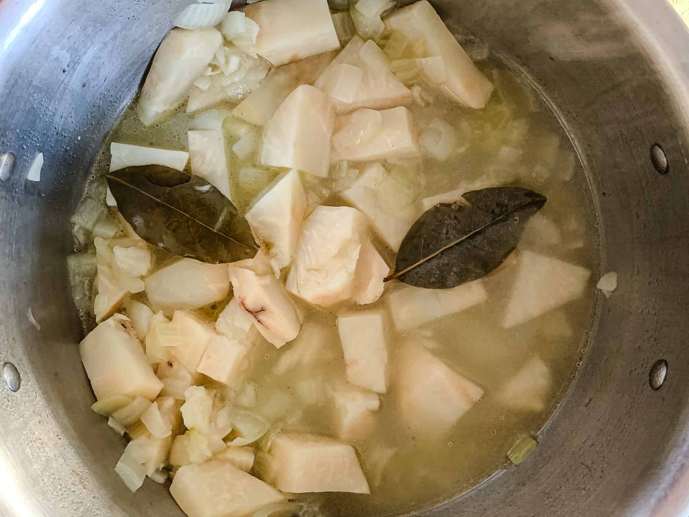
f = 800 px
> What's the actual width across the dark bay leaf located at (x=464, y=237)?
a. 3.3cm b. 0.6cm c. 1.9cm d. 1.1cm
a
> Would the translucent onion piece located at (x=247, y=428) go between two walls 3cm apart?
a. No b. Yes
b
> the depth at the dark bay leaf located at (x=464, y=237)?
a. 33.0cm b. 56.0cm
a
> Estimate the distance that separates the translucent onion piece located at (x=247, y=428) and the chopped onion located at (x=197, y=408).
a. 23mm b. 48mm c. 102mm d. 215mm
a
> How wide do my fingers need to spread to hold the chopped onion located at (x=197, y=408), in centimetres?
1.3cm
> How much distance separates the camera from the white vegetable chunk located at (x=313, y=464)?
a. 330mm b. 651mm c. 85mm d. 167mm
a
